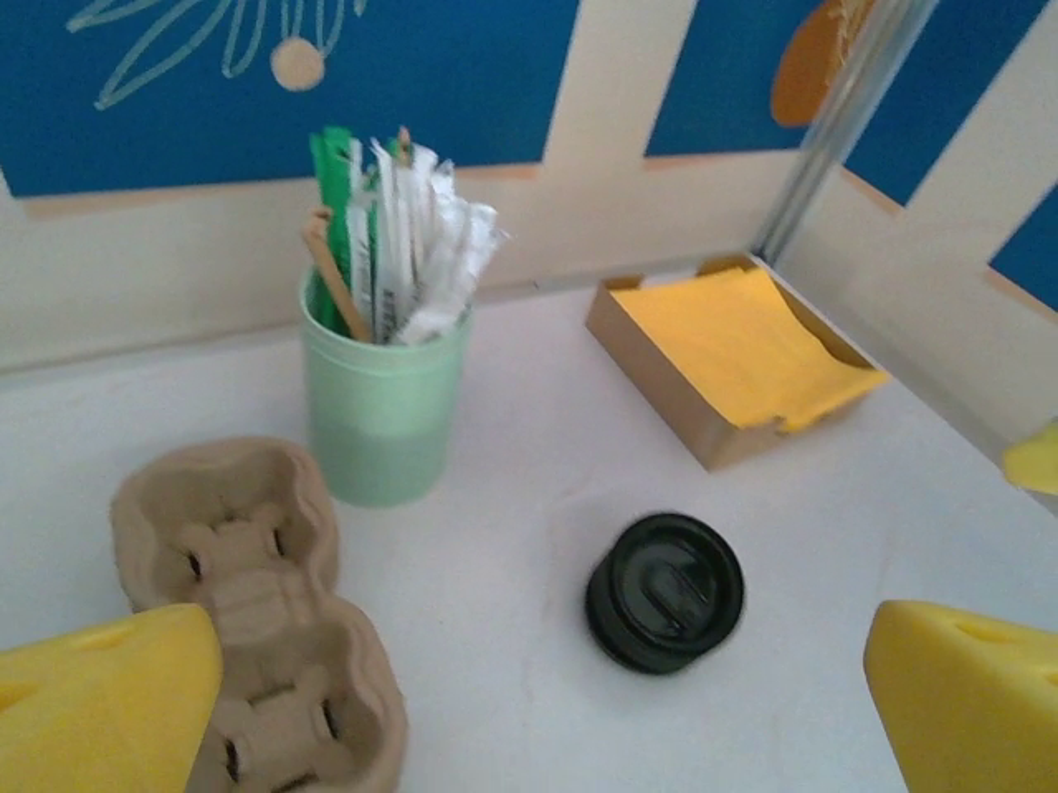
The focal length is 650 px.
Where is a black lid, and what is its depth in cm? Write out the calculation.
Position in the image: (667, 590)
Edges: (608, 652), (721, 539)
Apparent size = sqrt((721 - 608)**2 + (652 - 539)**2) = 160 px
True size ~ 10.3 cm
Depth = focal length * true size / apparent size = 650 * 10.3 / 160 = 41.8 cm
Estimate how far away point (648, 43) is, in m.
0.585
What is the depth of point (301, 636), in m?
0.323
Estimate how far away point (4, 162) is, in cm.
41.0
